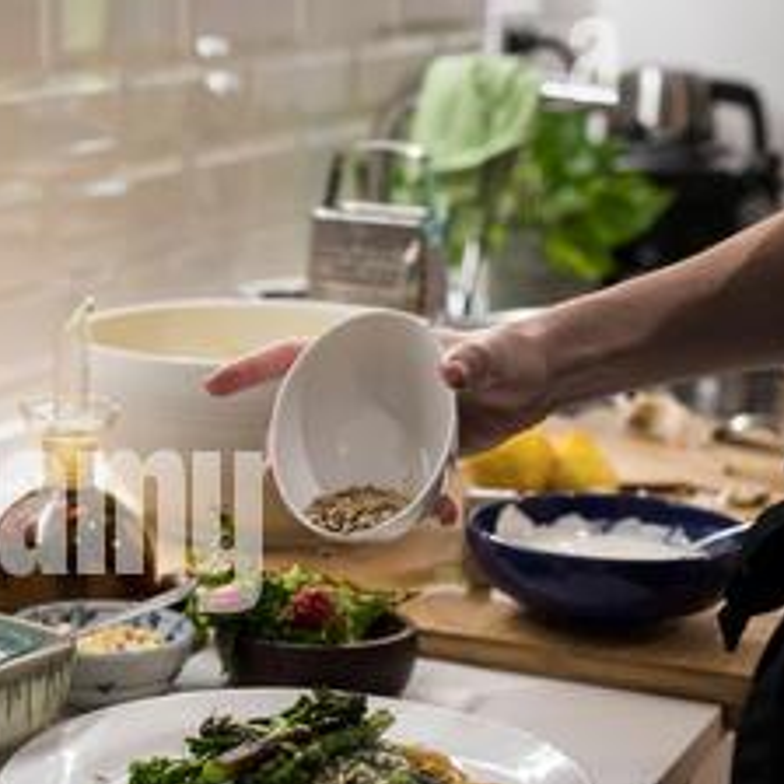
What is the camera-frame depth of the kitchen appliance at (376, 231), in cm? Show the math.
Edge pixels: (376, 139), (376, 306)
Physical size parallel to the image plane ~ 16.7 cm
Size in pixels = 306 - 139 = 167 px
Focal length ~ 2190 px
Distance from the camera = focal length * physical size / size in pixels = 2190 * 16.7 / 167 = 219.0 cm
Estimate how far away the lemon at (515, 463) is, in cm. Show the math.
Edge pixels: (465, 460), (555, 460)
Physical size parallel to the image plane ~ 7.9 cm
Size in pixels = 555 - 465 = 90 px
Distance from the camera = focal length * physical size / size in pixels = 2190 * 7.9 / 90 = 192.2 cm
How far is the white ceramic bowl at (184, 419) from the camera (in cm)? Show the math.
Edge pixels: (97, 312), (353, 311)
Physical size parallel to the image plane ~ 20.0 cm
Size in pixels = sqrt((353 - 97)**2 + (312 - 311)**2) = 256 px
Distance from the camera = focal length * physical size / size in pixels = 2190 * 20.0 / 256 = 171.1 cm
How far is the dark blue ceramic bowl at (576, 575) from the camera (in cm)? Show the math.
Edge pixels: (468, 558), (734, 558)
Physical size parallel to the image plane ~ 18.8 cm
Size in pixels = 734 - 468 = 266 px
Distance from the camera = focal length * physical size / size in pixels = 2190 * 18.8 / 266 = 154.8 cm
